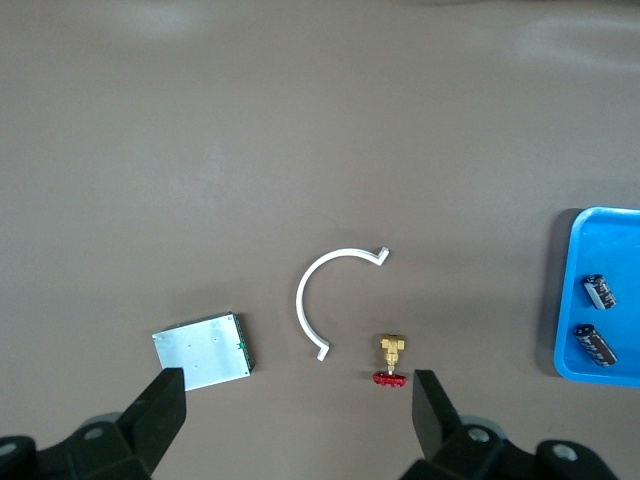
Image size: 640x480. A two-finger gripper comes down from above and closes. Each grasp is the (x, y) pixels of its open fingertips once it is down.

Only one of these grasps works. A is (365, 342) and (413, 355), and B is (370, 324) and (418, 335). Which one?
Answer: A

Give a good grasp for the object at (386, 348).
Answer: [[376, 356], [401, 358]]

